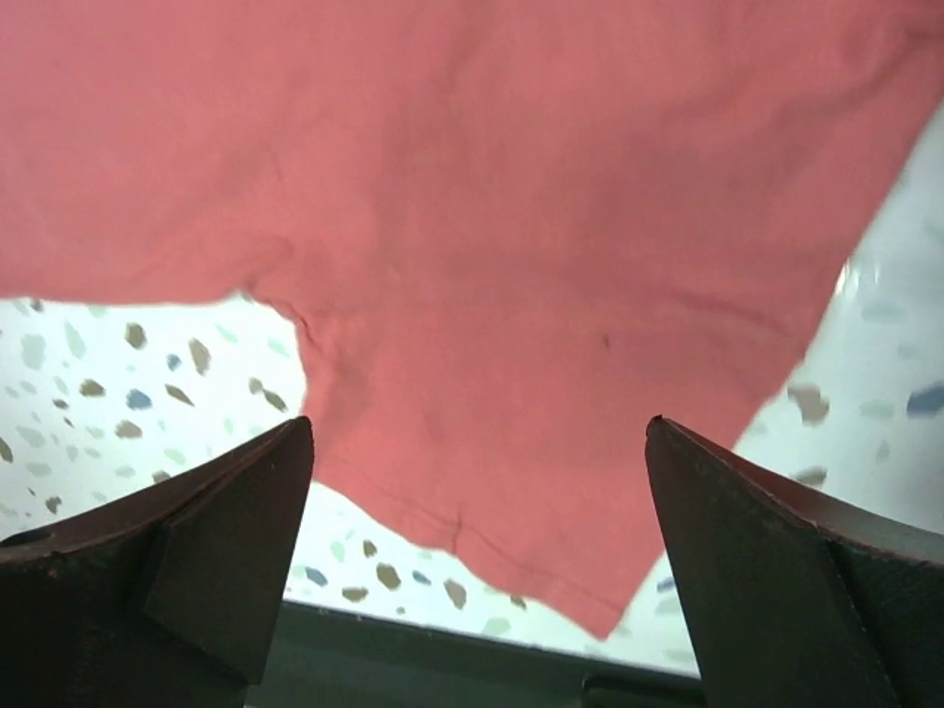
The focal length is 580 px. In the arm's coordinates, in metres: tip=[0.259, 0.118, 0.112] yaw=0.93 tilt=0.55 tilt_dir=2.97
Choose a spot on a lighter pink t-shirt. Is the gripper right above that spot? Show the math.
Lighter pink t-shirt: at (546, 224)
Spot straight below the gripper: (548, 316)
Offset right in the picture ~ -0.002 m
Offset up in the picture ~ 0.037 m
Picture right, in the arm's axes = (cos(yaw), sin(yaw)) = (cos(0.93), sin(0.93)) = (0.598, 0.802)
Picture up, in the arm's axes = (-sin(yaw), cos(yaw)) = (-0.802, 0.598)
Move = offset right * picture right + offset up * picture up = -0.002 * (0.598, 0.802) + 0.037 * (-0.802, 0.598) = (-0.031, 0.021) m
Goal = tip + move = (0.259, 0.118) + (-0.031, 0.021) = (0.228, 0.139) m
Distance to move = sqrt((-0.031)**2 + 0.021**2) = 0.037 m
Lined up (within 0.02 m)? 0.037 >= 0.02, so no
